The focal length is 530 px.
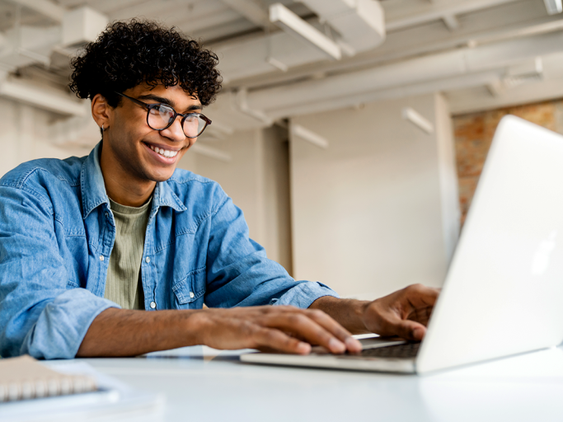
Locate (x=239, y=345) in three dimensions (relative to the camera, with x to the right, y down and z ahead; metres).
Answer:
(-0.06, 0.18, 0.71)

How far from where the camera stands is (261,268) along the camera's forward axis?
1278 millimetres

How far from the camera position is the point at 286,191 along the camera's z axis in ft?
24.0

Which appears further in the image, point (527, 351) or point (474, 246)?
point (527, 351)

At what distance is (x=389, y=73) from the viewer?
179 inches

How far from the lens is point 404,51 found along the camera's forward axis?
5.00 m

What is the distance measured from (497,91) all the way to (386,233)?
6.78 feet

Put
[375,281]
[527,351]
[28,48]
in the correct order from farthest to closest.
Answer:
[375,281]
[28,48]
[527,351]

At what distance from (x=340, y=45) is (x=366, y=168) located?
7.42 ft

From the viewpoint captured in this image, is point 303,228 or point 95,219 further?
point 303,228

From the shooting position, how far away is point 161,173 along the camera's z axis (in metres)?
1.39

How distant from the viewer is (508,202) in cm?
53

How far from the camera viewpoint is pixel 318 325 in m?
0.67

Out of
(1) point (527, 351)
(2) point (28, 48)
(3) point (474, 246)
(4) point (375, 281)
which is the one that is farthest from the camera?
(4) point (375, 281)

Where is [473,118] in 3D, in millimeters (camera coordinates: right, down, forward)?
(2406, -1162, 6654)

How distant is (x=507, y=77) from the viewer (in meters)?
4.58

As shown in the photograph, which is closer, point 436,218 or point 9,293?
point 9,293

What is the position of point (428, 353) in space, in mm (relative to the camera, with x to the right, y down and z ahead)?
(151, 147, 548)

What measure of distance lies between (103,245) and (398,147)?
16.7 feet

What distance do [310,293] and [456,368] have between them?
523 mm

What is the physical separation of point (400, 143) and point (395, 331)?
5.32 meters

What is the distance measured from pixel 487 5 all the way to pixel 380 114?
210cm

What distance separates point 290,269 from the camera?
23.4 feet
